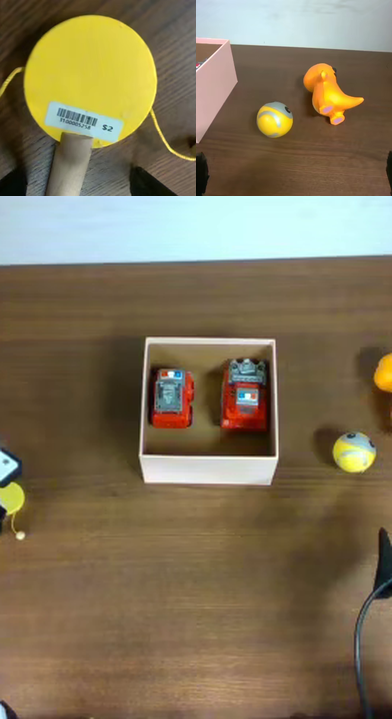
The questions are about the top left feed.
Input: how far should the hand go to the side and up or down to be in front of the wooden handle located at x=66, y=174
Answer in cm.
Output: left 0.4, then up 1.1
